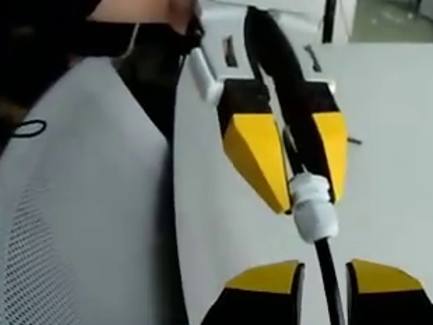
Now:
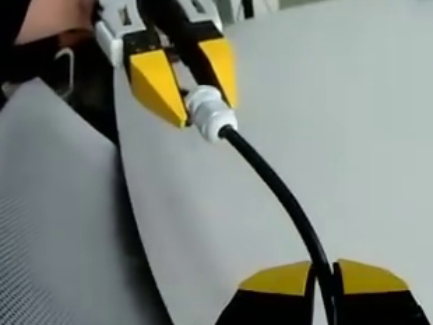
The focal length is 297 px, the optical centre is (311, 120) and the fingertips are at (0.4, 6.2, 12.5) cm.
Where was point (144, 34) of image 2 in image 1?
[251, 83]
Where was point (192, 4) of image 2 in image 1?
[307, 55]
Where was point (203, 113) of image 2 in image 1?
[308, 214]
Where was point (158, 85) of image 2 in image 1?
[261, 158]
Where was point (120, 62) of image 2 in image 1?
[215, 103]
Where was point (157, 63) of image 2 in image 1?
[263, 130]
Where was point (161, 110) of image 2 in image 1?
[258, 186]
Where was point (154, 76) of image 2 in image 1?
[258, 145]
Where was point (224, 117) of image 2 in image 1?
[328, 227]
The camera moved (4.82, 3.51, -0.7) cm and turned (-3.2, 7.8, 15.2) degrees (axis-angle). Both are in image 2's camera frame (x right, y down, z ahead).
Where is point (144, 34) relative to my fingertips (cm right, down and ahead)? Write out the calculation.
Same point in image 1: (251, 83)
Lens distortion: too large to triangulate
Depth ~ 15.9 cm
Right of the camera ~ -10.4 cm
Down from the camera ~ -5.4 cm
Offset = (right, down, depth) - fingertips = (-10.4, -5.4, 15.9) - (0.4, 6.2, 12.5) = (-10.8, -11.6, 3.4) cm
Between the fingers? no
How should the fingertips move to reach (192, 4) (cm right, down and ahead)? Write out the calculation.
Same point in image 1: (307, 55)
Lens distortion: too large to triangulate
Depth ~ 19.0 cm
Right of the camera ~ -8.6 cm
Down from the camera ~ -8.3 cm
Offset = (right, down, depth) - fingertips = (-8.6, -8.3, 19.0) - (0.4, 6.2, 12.5) = (-9.0, -14.5, 6.5) cm
Between the fingers? no
